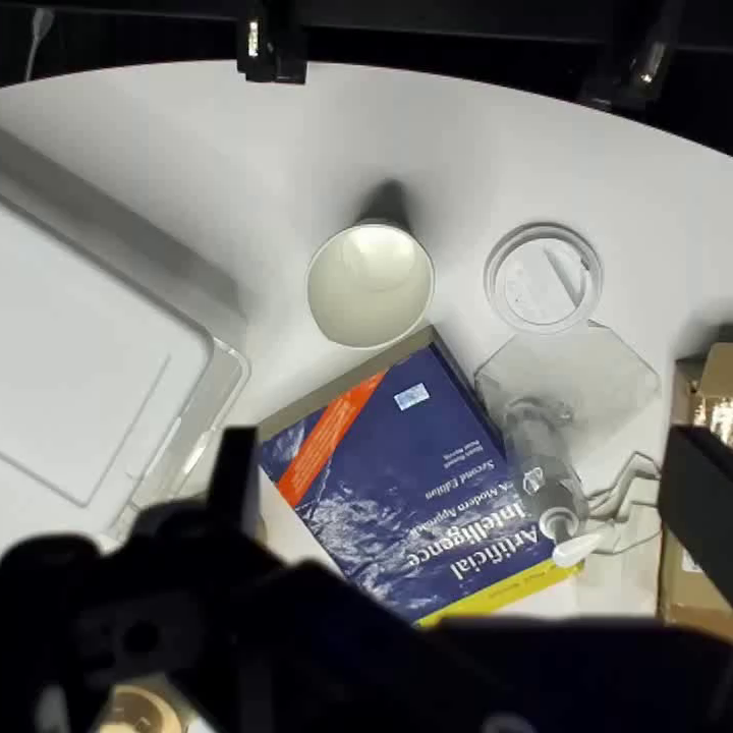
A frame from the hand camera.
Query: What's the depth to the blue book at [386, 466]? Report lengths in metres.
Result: ~0.602 m.
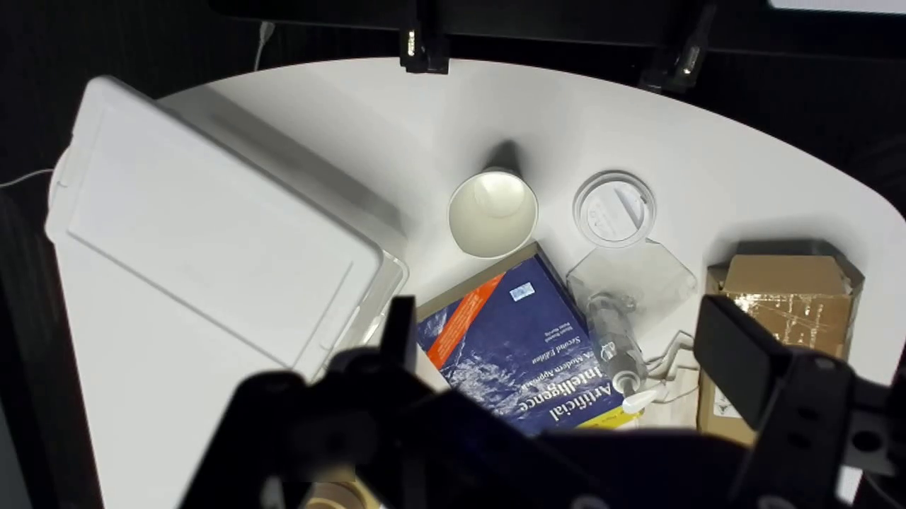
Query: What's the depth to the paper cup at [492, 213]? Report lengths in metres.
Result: ~0.539 m.
